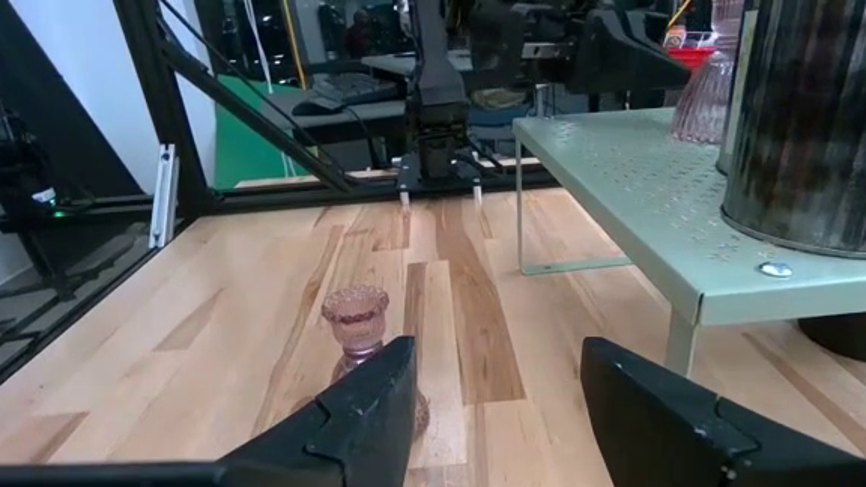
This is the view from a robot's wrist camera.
Prompt: how far from the shelf leg at (x=681, y=343) are the gripper tips right now
Response: 8.3 cm

